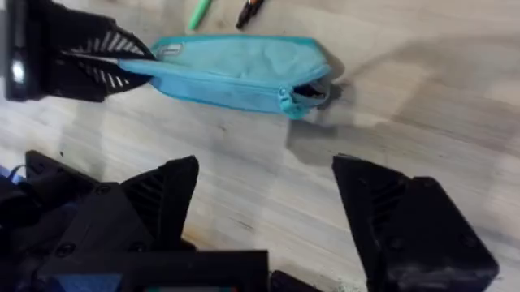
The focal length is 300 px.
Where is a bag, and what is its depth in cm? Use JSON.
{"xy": [258, 73], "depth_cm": 27.1}
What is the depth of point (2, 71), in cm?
27.1
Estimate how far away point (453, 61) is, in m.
0.283
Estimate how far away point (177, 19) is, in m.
0.382
